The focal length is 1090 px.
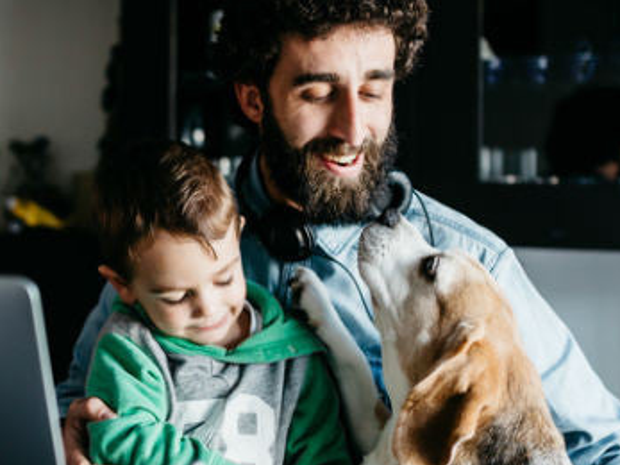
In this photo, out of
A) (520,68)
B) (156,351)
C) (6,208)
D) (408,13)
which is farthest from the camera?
(6,208)

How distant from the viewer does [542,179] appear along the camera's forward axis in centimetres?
225

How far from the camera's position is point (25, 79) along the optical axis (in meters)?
2.98

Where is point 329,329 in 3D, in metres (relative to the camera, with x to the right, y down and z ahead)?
(0.02, 0.13, 1.44)

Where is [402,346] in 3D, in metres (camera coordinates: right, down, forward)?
(0.11, 0.14, 1.38)

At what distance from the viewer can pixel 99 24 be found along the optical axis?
9.54 feet

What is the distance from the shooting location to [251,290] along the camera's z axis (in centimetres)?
148

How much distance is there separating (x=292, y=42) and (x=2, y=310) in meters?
0.88

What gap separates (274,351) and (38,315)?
2.17ft

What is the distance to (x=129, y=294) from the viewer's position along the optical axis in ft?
4.71

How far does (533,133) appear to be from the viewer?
2.25m

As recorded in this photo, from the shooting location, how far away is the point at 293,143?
1580 mm

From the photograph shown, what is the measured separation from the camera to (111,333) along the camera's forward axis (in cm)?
142

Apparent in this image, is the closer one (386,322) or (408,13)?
(386,322)

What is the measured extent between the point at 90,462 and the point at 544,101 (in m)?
1.31

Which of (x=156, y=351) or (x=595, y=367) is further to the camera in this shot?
(x=595, y=367)

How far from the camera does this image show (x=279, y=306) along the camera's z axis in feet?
4.81

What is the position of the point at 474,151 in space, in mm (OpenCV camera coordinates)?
(332, -166, 2251)

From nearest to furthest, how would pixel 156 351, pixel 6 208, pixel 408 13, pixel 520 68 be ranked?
pixel 156 351, pixel 408 13, pixel 520 68, pixel 6 208

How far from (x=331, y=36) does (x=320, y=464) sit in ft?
1.94

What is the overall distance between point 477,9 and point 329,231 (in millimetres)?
901

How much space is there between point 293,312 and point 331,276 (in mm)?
89
